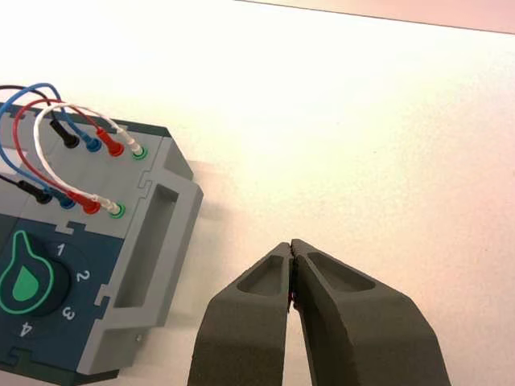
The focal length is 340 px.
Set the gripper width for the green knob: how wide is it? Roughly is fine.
2 in.
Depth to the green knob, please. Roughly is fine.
10 in.
